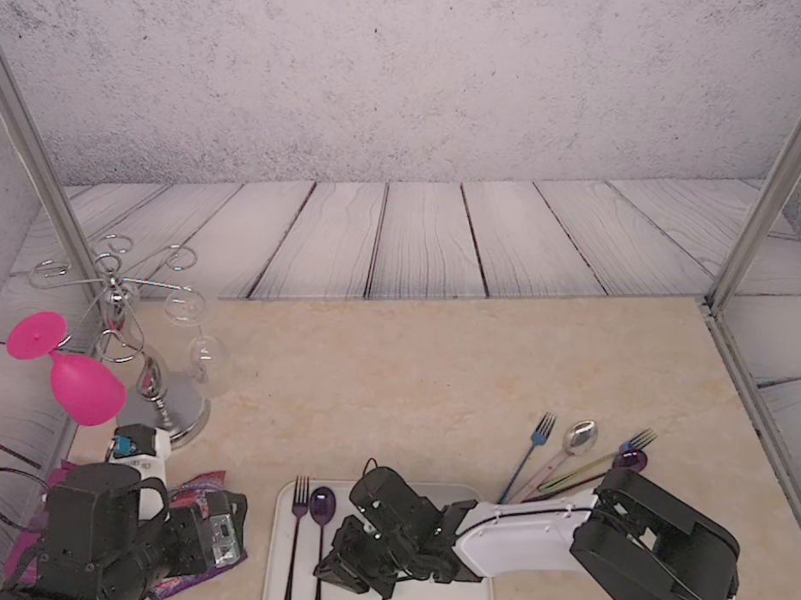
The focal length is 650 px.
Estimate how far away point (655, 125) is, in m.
1.008
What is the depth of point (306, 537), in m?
0.930
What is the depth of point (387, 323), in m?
1.211
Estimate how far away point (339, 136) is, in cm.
102.3
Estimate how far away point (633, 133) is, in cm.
101.2
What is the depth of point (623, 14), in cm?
88.3
